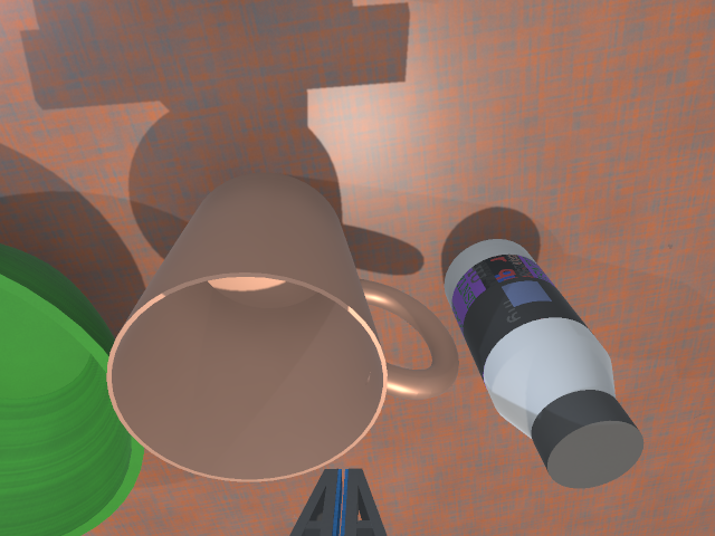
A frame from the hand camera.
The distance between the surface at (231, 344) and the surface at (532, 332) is 11.9 cm.
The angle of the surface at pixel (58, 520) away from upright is 19°.
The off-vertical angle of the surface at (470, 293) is 0°.
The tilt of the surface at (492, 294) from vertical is 0°.
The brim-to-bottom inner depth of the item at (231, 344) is 8.9 cm.
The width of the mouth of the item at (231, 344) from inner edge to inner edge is 7.6 cm.
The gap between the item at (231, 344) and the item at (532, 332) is 0.8 cm.
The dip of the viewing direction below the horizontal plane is 60°.
